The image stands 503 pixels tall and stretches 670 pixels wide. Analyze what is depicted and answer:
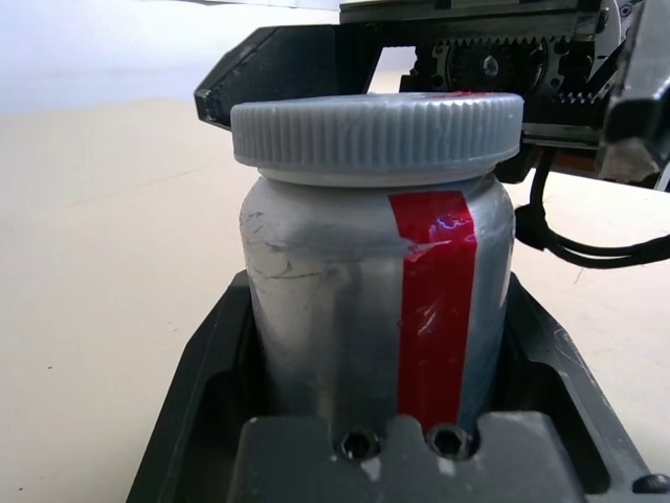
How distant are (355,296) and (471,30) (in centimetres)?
11.4

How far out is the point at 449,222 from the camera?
0.223 ft

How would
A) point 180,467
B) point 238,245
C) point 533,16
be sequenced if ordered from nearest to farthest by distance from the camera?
point 180,467
point 533,16
point 238,245

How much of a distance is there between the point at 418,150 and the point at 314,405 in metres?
0.05

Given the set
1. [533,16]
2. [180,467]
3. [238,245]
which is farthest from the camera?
[238,245]

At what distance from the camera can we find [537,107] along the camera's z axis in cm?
13.1

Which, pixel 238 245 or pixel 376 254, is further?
pixel 238 245

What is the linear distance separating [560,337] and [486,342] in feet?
0.05

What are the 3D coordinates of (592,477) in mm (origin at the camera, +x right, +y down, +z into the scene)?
(39, 34, 62)

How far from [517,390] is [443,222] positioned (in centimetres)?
4.0

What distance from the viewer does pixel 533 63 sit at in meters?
0.13

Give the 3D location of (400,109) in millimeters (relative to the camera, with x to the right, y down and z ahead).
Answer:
(10, -21, 61)

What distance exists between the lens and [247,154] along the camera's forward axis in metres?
0.07

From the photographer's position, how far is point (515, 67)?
135 mm

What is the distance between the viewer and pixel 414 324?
7.2 cm

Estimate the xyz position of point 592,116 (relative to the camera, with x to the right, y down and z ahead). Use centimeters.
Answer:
(7.5, -4.0, 12.0)

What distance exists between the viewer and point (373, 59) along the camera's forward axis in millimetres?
154

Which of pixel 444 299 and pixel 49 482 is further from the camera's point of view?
pixel 49 482

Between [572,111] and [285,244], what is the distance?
0.341 feet

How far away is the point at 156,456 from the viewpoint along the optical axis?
0.213 ft

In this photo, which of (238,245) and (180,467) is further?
(238,245)

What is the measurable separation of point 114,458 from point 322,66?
0.600 feet

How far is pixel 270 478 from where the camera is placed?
0.184ft
